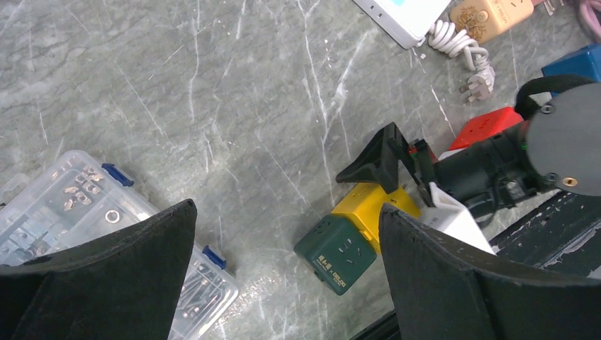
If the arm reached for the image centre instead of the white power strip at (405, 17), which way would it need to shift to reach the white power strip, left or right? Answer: Right.
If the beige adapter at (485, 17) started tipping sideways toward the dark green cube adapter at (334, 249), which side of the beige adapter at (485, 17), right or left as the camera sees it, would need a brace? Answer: Left.
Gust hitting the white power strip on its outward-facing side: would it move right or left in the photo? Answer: Left.
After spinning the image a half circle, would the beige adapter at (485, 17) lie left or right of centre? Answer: Left.
